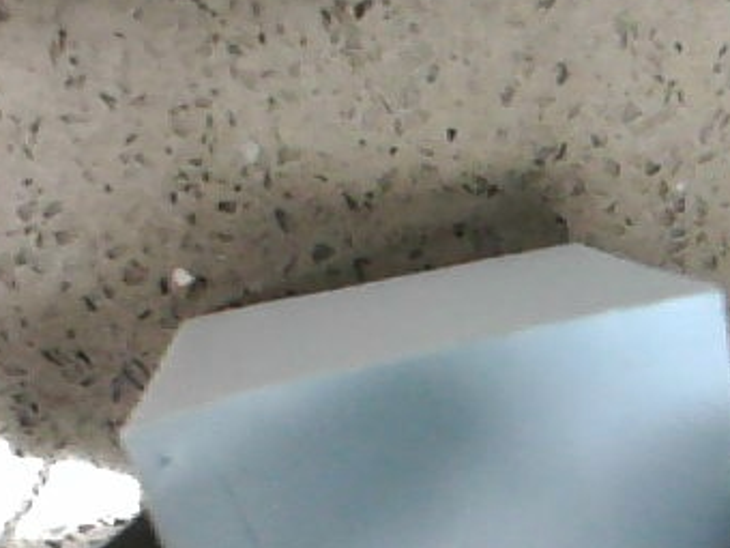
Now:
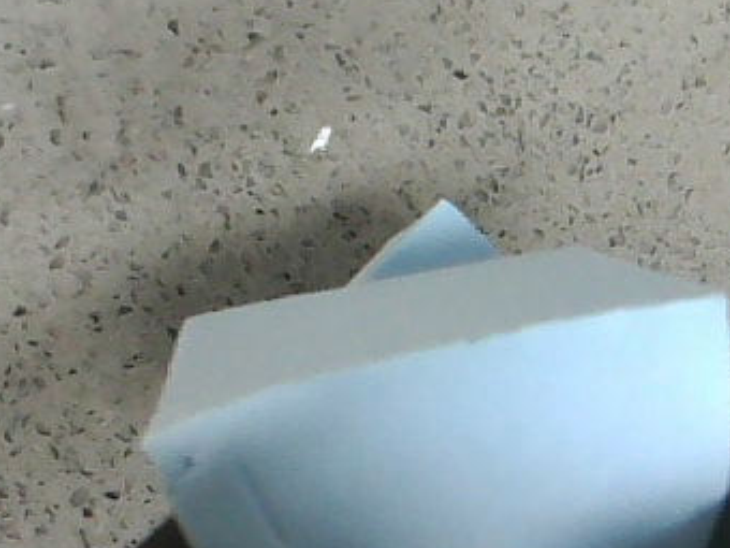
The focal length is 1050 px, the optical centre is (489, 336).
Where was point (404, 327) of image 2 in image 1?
moved
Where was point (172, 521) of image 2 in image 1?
on the gripper
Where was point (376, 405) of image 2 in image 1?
moved
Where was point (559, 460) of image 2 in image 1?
moved
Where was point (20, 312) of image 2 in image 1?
out of view
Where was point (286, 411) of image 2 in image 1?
moved
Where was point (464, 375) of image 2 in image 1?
moved
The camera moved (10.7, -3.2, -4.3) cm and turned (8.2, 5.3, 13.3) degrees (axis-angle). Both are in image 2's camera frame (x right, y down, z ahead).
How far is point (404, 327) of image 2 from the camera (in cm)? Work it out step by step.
Same point in image 1: it moved, so can't triangulate
Estimated depth ~ 10.9 cm
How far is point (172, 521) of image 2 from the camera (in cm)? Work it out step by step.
Same point in image 1: it moves with the camera, so can't triangulate
Estimated depth ~ 10.4 cm
